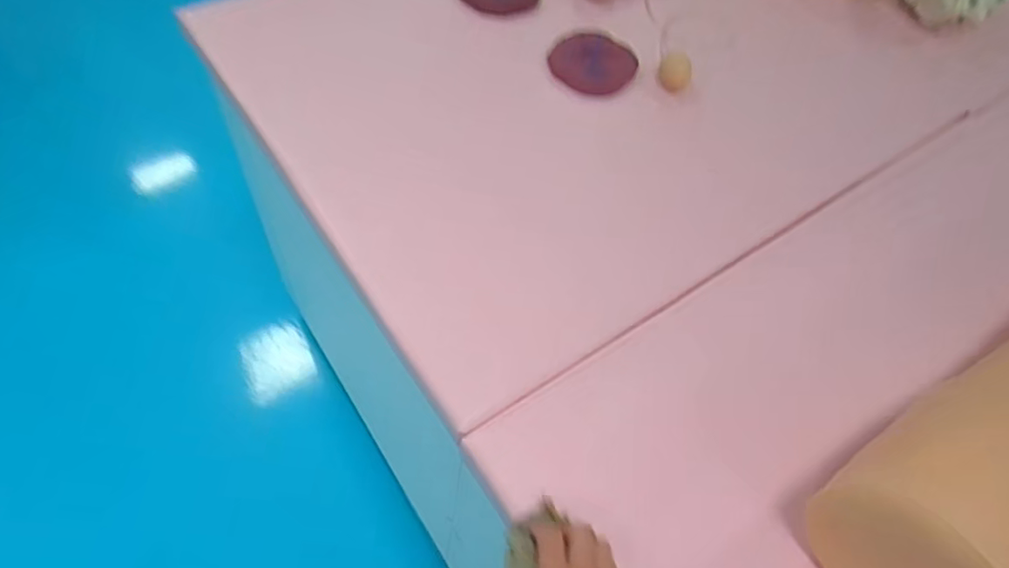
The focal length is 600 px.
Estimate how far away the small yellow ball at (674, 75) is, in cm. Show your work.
Opposite edges: (675, 51), (674, 93)
True size ≈ 6.6 cm
Size in the image = sqrt((675 - 674)^2 + (93 - 51)^2) = 42 px
Distance = focal length * true size / size in the image = 600 * 6.6 / 42 = 94.3 cm
